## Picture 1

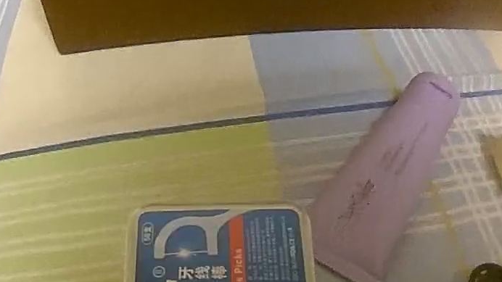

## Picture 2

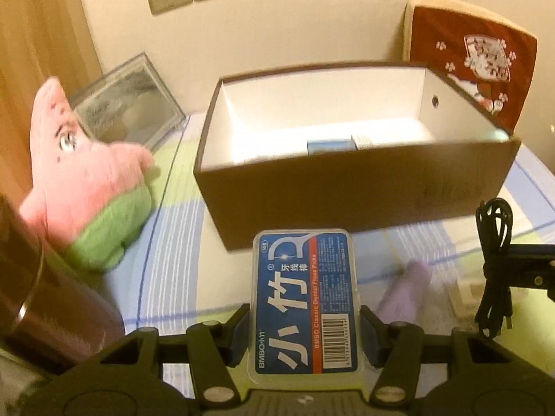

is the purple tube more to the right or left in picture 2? right
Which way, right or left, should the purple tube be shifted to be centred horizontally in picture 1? left
